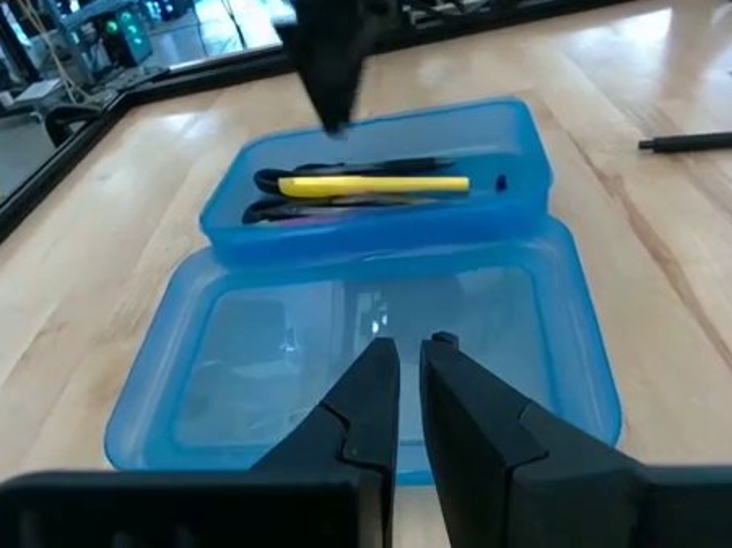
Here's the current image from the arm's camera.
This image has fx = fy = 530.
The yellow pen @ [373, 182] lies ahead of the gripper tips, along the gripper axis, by 26.2 centimetres.
